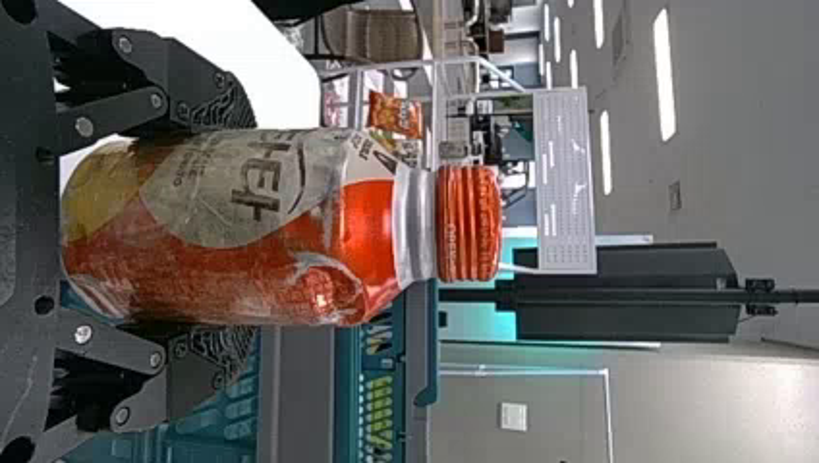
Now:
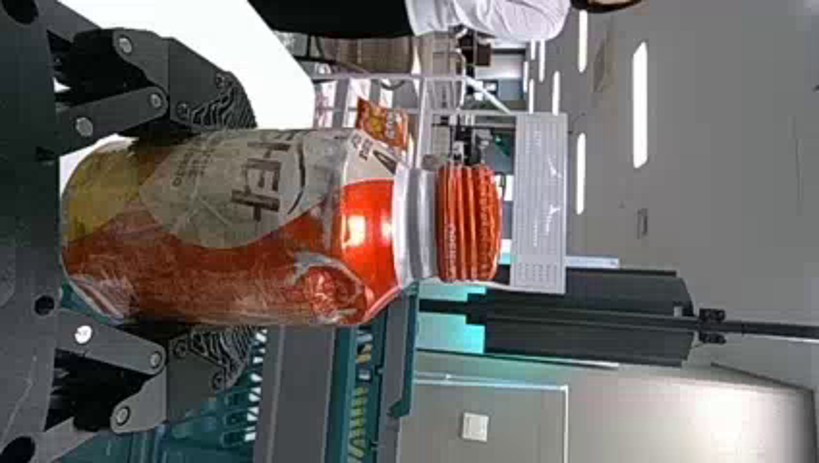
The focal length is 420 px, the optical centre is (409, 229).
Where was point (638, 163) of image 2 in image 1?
[666, 136]
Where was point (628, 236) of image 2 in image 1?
[661, 211]
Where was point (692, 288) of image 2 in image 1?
[733, 259]
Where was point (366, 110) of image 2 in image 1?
[378, 102]
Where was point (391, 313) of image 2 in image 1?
[409, 303]
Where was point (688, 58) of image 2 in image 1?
[714, 19]
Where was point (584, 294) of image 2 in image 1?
[618, 272]
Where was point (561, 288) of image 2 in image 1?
[592, 268]
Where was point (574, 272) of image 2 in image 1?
[607, 251]
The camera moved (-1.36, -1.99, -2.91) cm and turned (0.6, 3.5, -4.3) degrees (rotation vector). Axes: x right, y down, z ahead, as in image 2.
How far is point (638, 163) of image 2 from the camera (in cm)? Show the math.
In image 1: (666, 136)
Lens distortion: small
Without the rotation = (666, 136) rotated by (-0.6, -3.5, 4.3) degrees = (637, 162)
Disparity in x = 637 − 638 = -1 px, too small to triangulate
Depth ≈ 419.5 cm
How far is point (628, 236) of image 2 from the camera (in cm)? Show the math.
In image 1: (661, 211)
Lens distortion: small
Without the rotation = (661, 211) rotated by (-0.6, -3.5, 4.3) degrees = (628, 233)
Disparity in y = 233 − 236 = -3 px, too small to triangulate
Depth ≈ 424.7 cm
